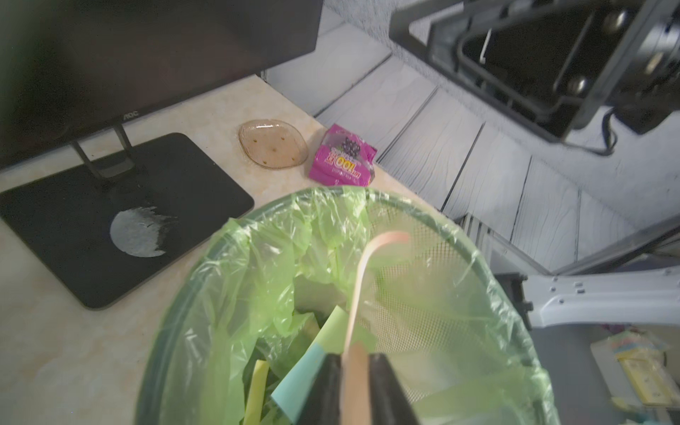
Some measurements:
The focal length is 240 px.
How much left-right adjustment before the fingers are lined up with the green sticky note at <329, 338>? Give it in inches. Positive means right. -0.8
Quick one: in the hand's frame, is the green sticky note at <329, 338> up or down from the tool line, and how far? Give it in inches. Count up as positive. -7.5
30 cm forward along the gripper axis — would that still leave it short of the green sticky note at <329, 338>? No.
